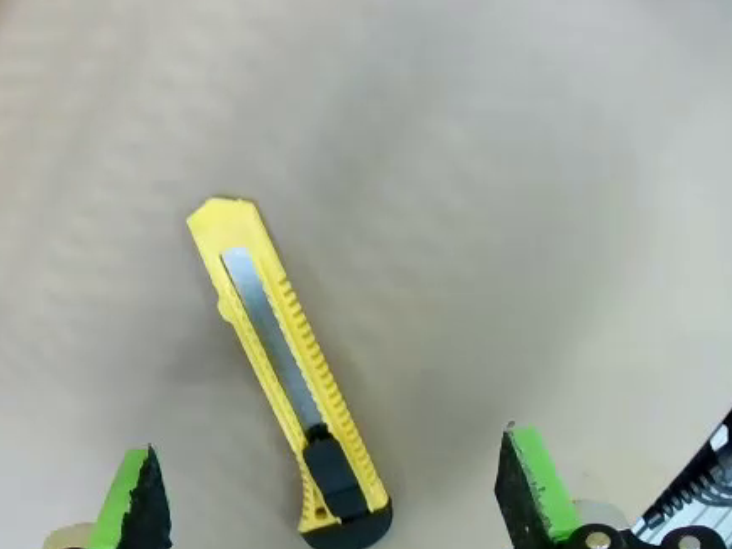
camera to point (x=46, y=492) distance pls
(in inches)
8.7 in

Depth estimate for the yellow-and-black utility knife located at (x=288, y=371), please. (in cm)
20.5 cm

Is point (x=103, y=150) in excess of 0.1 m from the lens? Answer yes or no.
Yes

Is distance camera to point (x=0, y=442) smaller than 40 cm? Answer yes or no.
Yes

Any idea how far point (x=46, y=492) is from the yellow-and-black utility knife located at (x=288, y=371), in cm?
12.5 cm

